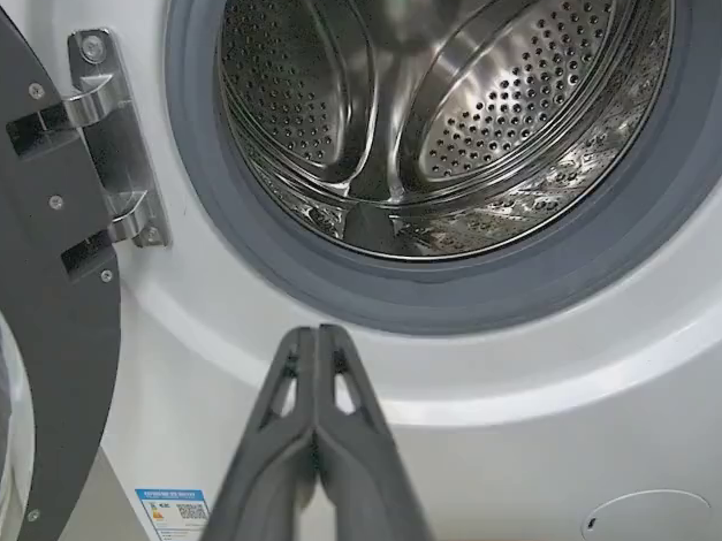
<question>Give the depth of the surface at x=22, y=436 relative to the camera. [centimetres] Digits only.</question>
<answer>24.1</answer>
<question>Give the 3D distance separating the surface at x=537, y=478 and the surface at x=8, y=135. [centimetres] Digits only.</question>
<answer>47.1</answer>
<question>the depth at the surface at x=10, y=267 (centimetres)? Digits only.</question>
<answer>27.8</answer>
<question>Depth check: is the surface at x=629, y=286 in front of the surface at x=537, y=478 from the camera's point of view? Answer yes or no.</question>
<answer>yes</answer>
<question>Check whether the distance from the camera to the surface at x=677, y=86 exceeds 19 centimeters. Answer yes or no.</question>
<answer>yes</answer>
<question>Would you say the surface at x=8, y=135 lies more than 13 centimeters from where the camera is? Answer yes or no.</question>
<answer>yes</answer>
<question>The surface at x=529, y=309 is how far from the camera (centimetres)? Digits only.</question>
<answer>42.0</answer>
